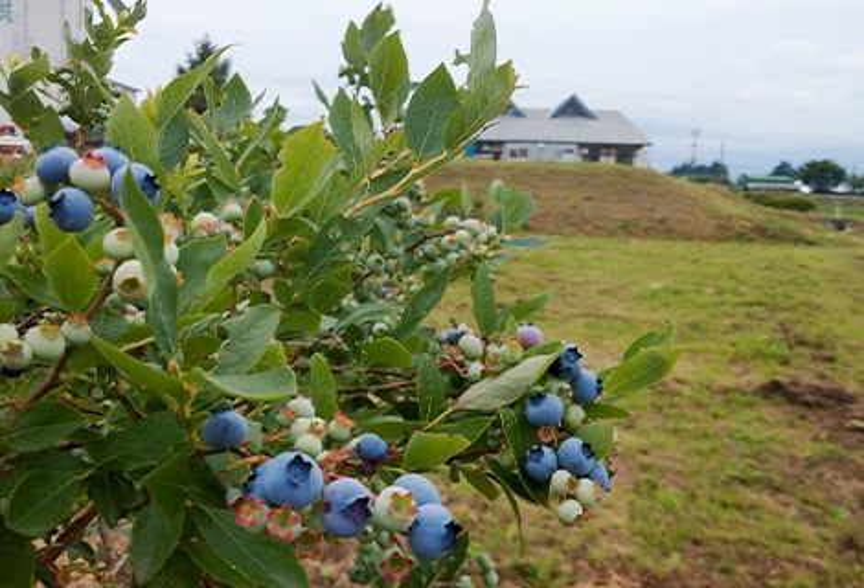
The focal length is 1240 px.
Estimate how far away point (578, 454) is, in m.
0.328
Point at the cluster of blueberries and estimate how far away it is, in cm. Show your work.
Position in the image: (329, 493)
Edge pixels: (201, 430), (456, 541)
Size in the image = √((456 − 201)² + (541 − 430)²) = 278 px
True size ≈ 7.1 cm
Distance from the camera = focal length × true size ÷ size in the image = 1240 × 7.1 ÷ 278 = 31.7 cm
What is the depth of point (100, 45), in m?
0.353
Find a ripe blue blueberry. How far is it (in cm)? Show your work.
Position in the image: (293, 480)
Edge pixels: (261, 482), (322, 478)
Size in the image = √((322 − 261)² + (482 − 478)²) = 61 px
True size ≈ 1.5 cm
Distance from the camera = focal length × true size ÷ size in the image = 1240 × 1.5 ÷ 61 = 30.5 cm
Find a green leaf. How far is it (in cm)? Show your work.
Position in the image: (153, 265)
Edge pixels: (129, 173), (175, 357)
Size in the image = √((175 − 129)² + (357 − 173)²) = 190 px
True size ≈ 4.8 cm
Distance from the camera = focal length × true size ÷ size in the image = 1240 × 4.8 ÷ 190 = 31.3 cm
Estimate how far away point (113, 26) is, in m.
0.354
